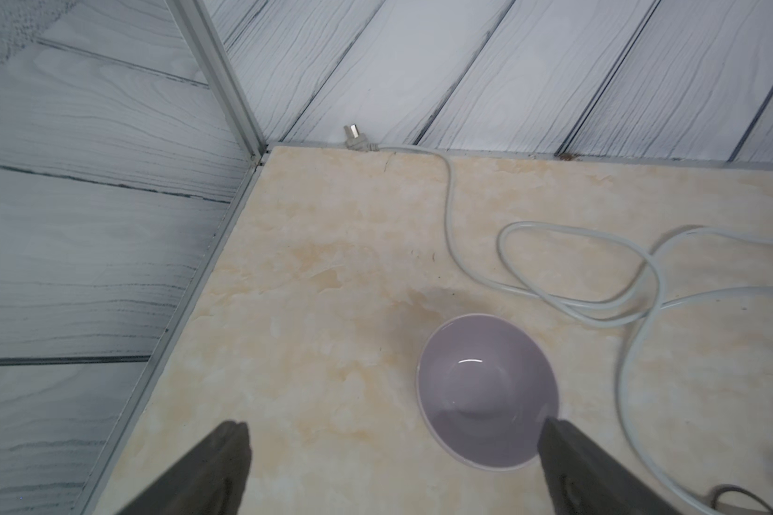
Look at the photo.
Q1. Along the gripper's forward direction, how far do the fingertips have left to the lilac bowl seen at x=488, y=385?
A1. 143mm.

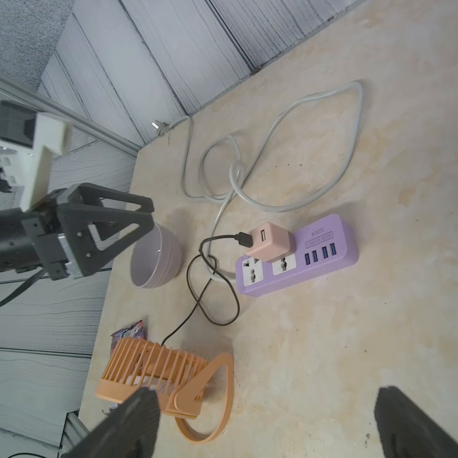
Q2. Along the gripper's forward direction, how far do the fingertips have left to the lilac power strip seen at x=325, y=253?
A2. 172mm.

